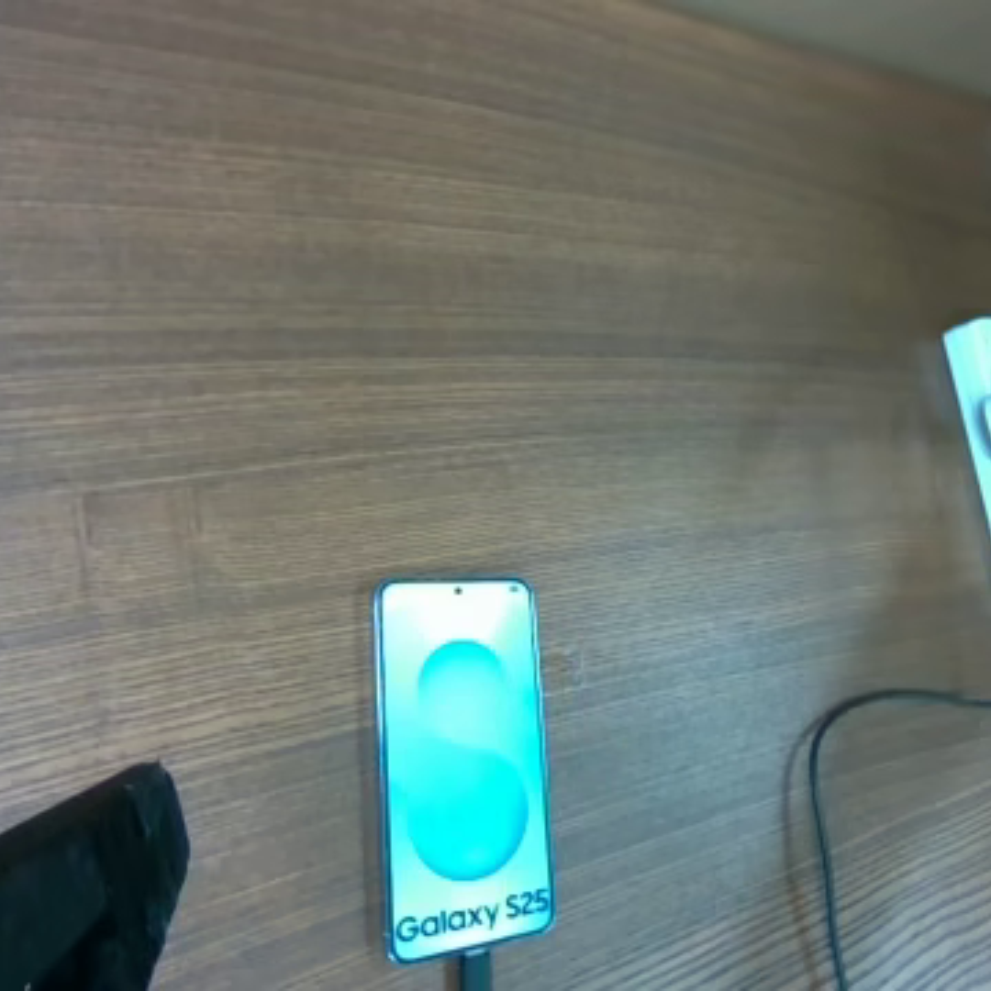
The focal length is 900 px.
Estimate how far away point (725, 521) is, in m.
0.476
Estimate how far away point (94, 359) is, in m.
0.326
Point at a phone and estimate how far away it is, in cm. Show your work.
Pixel: (458, 664)
Endpoints: (381, 773), (543, 765)
Size in the image = √((543 - 381)² + (773 - 765)²) = 162 px
Actual size ≈ 6.7 cm
Depth = focal length · actual size / size in the image = 900 · 6.7 / 162 = 37.2 cm
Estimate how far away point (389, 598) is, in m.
0.359
